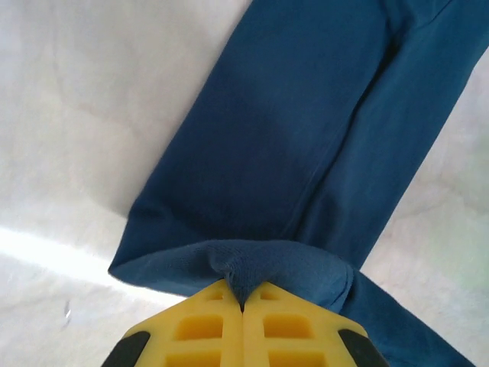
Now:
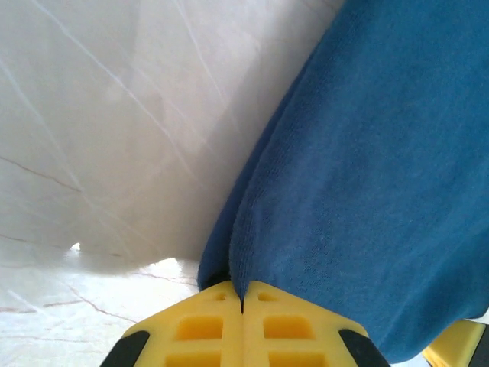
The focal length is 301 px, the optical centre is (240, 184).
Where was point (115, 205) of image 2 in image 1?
[155, 71]
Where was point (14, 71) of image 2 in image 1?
out of view
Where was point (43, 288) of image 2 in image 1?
[114, 106]
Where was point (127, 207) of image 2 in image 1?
[160, 74]
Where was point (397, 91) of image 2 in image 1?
[307, 49]
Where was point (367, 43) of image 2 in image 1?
[284, 18]
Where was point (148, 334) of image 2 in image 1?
on the gripper
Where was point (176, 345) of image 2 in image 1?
on the gripper
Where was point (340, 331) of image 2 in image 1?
on the gripper
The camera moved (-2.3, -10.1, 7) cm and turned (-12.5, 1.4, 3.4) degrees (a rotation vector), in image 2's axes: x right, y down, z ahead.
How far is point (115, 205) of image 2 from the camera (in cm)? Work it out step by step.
Same point in image 1: (155, 71)
Lens distortion: small
With the camera's turn undone = (155, 71) rotated by (12.5, -1.4, -3.4) degrees = (127, -7)
Disparity in y = -7 - 205 = -212 px
Pixels from centre = -7 - 184 = -191 px
Depth = (focal length * move down - pixels from centre * move ahead) / disparity = (301 * (-10.1) - (-191) * 7) / (-212) = (-3040.1 - (-1337)) / (-212) = -1703.1 / (-212) = 8.0 cm
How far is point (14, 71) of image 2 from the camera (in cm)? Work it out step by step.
Same point in image 1: out of view, so can't triangulate
Estimated depth ~ 5.9 cm
